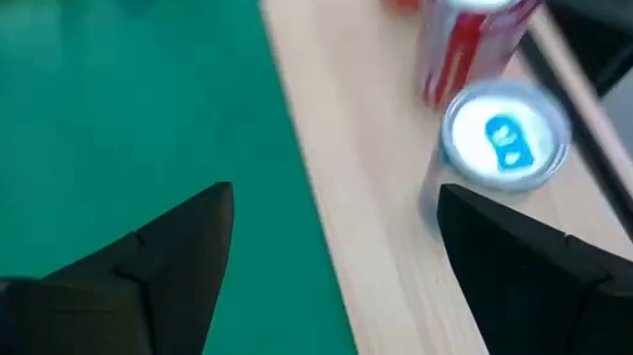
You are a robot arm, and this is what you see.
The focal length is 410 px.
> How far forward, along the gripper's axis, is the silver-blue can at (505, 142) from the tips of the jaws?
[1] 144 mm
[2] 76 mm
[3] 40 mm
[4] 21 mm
[2]
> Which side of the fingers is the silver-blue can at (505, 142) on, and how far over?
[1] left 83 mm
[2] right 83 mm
[2]
